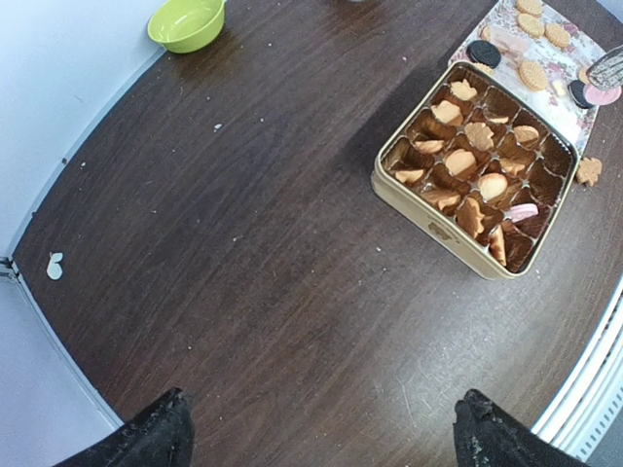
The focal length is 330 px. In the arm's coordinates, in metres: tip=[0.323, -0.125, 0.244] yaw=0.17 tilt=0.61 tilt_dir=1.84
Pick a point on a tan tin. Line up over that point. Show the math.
Tan tin: pixel (550, 160)
Spot straight below the gripper: (339, 336)
Offset right in the image ≈ 0.246 m
Offset up in the image ≈ 0.183 m
Image right, in the arm's axes = (cos(yaw), sin(yaw)) = (cos(0.17), sin(0.17)) = (0.986, 0.169)
Image up, in the arm's axes = (-sin(yaw), cos(yaw)) = (-0.169, 0.986)
Move = offset right * image right + offset up * image up = 0.246 * (0.986, 0.169) + 0.183 * (-0.169, 0.986) = (0.212, 0.222) m
Goal = tip + move = (0.323, -0.125) + (0.212, 0.222) = (0.535, 0.097) m
Distance to move = sqrt(0.212^2 + 0.222^2) = 0.307 m
Lined up already (within 0.02 m)? 0.307 >= 0.02, so no
